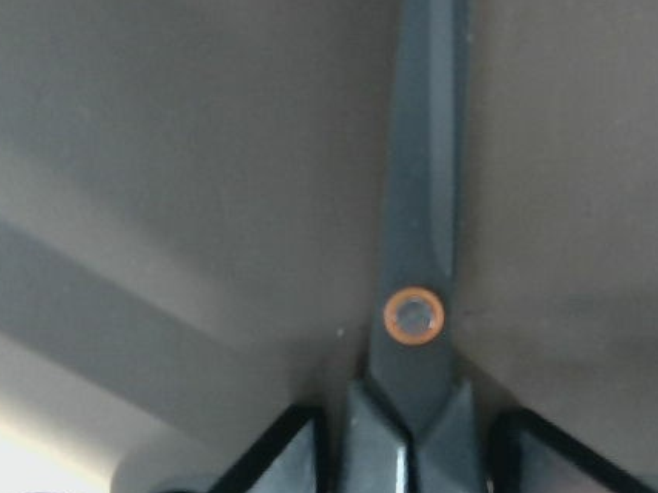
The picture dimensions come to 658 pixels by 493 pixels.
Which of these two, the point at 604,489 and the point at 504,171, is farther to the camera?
the point at 504,171

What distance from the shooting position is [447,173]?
0.407 feet

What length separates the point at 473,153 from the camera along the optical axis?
12.7 cm

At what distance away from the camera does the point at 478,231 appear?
13.0 cm

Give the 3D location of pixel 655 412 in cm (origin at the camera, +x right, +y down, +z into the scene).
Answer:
(6.3, 3.2, 13.6)

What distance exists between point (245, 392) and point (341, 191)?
45mm

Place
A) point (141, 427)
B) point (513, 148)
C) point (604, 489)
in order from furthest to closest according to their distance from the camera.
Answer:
1. point (141, 427)
2. point (513, 148)
3. point (604, 489)

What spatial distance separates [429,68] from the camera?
0.395 ft

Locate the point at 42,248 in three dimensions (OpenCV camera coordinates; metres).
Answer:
(-0.055, 0.000, 0.140)

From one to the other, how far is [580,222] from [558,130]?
1.7 centimetres

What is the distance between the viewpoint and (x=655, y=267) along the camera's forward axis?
12.9 cm

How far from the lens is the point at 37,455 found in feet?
0.500

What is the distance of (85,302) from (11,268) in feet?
0.051

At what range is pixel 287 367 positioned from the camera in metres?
0.141

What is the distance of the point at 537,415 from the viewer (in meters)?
0.132

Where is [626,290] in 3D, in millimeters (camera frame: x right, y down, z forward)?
(55, 8, 130)

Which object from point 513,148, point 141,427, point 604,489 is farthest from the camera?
point 141,427

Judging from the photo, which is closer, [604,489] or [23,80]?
[604,489]

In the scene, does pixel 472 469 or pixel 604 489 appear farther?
pixel 472 469

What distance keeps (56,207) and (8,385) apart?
4.0cm

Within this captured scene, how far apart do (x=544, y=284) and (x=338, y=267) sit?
3.8 centimetres

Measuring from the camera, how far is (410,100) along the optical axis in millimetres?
122

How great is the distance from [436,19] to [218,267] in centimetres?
6.0
